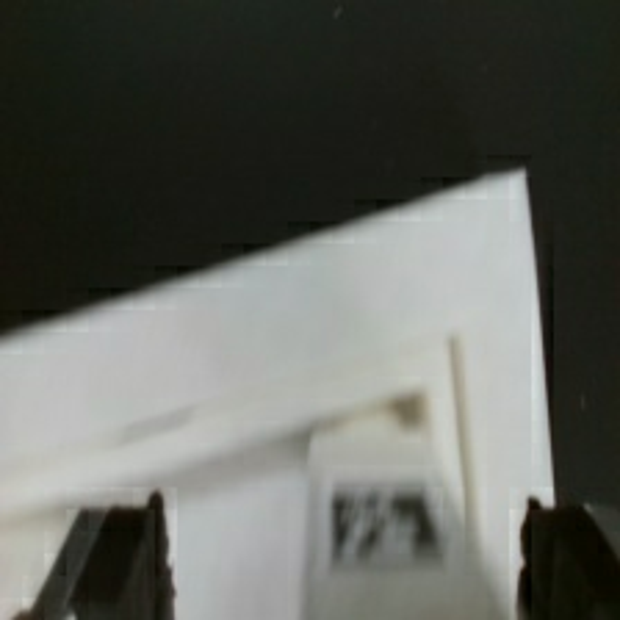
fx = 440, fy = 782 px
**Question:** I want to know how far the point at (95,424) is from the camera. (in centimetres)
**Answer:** 12.1

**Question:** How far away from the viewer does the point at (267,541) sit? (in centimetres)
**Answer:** 14.9

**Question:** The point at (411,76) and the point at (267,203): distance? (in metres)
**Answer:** 0.051

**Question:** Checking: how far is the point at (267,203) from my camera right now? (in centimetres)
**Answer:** 14.2

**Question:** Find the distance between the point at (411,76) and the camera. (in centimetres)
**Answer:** 13.7

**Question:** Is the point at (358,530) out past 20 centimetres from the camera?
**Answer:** No

